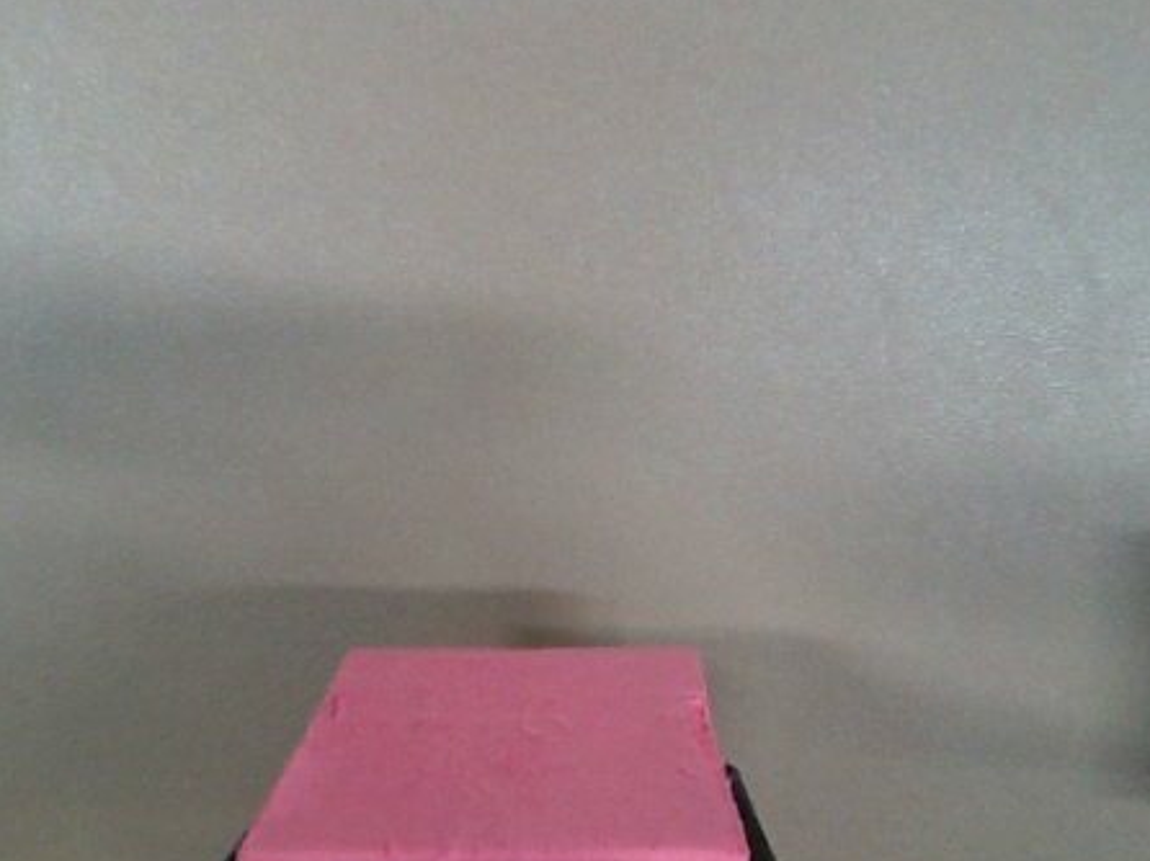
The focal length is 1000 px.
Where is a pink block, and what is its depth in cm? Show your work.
Pixel: (496, 857)
Edges: (241, 851), (746, 851)
Apparent size = 746 − 241 = 505 px
Real size ≈ 5.8 cm
Depth = focal length × real size ÷ apparent size = 1000 × 5.8 ÷ 505 = 11.5 cm
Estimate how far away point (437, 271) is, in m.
0.208
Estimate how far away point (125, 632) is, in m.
0.218
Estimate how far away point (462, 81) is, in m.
0.203
